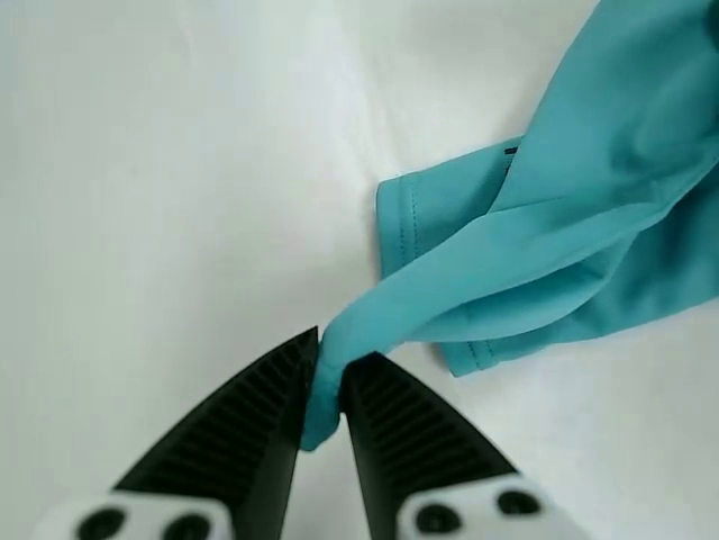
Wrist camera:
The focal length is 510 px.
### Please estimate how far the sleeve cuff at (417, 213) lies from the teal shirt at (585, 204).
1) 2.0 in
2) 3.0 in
2)

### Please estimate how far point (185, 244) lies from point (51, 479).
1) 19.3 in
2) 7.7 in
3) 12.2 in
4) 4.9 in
2)

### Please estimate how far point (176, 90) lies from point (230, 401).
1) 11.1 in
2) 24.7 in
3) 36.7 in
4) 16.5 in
1)

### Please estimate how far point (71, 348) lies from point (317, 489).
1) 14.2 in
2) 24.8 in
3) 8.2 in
3)

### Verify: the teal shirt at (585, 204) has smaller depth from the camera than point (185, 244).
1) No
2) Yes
2)

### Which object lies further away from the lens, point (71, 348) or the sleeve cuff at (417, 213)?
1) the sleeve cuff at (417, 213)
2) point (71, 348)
2)

